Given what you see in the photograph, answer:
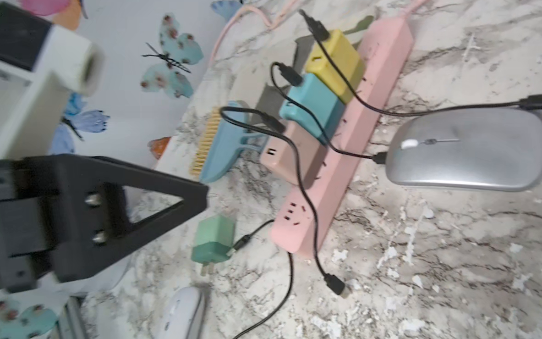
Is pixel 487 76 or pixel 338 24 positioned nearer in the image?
pixel 487 76

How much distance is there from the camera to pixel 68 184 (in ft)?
0.580

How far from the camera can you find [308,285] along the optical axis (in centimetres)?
26.4

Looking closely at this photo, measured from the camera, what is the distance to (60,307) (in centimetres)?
64.1

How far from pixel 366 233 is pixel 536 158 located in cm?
12.9

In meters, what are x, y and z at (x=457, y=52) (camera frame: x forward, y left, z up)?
(0.255, -0.166, 0.096)

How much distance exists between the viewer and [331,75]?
266 mm

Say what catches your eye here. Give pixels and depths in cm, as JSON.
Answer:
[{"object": "loose green charger", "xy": [214, 239], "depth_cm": 35.2}, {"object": "blue brush", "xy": [223, 142], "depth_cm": 46.9}]

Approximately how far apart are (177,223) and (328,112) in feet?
0.489

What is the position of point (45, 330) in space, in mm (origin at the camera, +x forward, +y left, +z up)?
(632, 401, -279)

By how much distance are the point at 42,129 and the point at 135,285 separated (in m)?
0.341

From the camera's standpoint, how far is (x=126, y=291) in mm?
502

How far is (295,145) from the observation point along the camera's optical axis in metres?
0.252

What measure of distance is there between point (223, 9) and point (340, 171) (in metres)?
0.582

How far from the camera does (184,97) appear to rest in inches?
28.25

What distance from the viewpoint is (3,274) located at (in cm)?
16.8

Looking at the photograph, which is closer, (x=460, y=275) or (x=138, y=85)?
(x=460, y=275)

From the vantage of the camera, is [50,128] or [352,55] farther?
[352,55]
